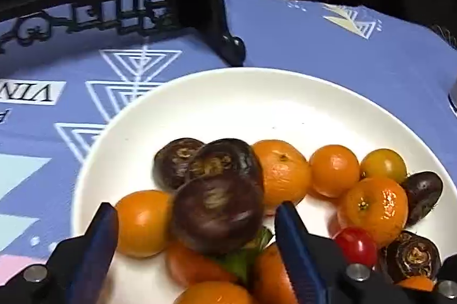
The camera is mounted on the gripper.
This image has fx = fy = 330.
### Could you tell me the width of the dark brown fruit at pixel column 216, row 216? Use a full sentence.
Edge to edge, the dark brown fruit at pixel column 216, row 216 spans 3.9 cm.

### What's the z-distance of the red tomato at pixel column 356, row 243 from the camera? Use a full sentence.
The distance from the camera to the red tomato at pixel column 356, row 243 is 14.8 cm.

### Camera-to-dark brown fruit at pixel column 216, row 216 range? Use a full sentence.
The dark brown fruit at pixel column 216, row 216 sits 12.9 cm from the camera.

